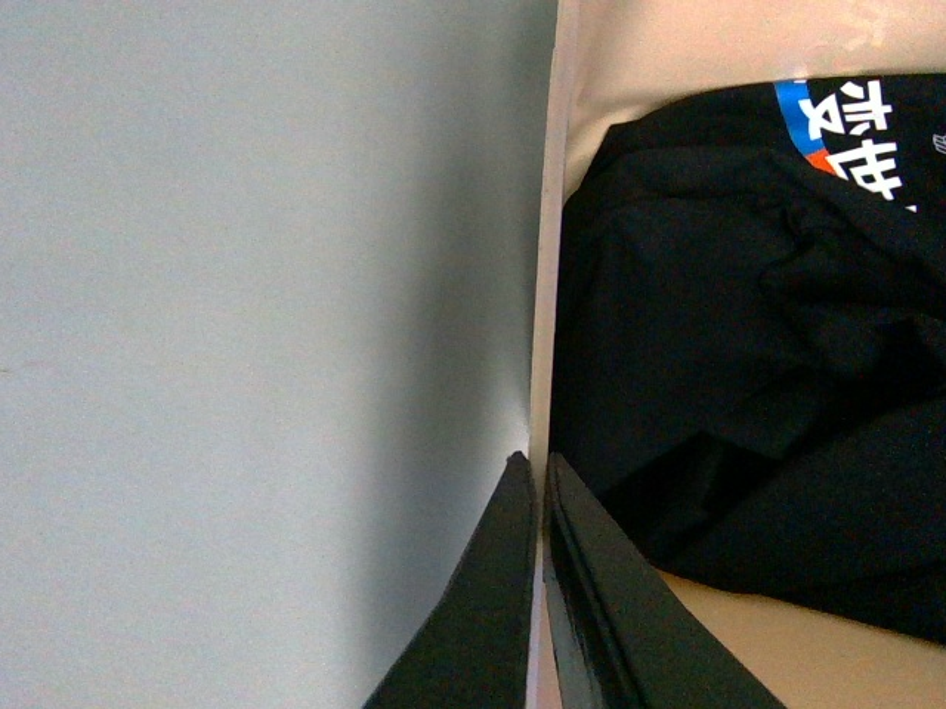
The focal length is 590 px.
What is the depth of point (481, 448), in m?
0.313
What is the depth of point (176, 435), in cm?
31.5
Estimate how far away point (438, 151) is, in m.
0.321
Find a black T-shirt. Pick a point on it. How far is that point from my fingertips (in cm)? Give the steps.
Where the fingertips would meet: pixel (532, 470), depth ≈ 10.2 cm
Black T-shirt: pixel (739, 340), depth ≈ 25.5 cm
Ahead = object depth - fingertip depth = 25.5 - 10.2 = 15.3 cm
Right of the fingertips ≈ 10.6 cm
Down from the fingertips ≈ -2.8 cm
Straight-line distance = sqrt(ahead^2 + right^2 + down^2) = sqrt(15.3^2 + 10.6^2 + (-2.8)^2) = 18.8 cm
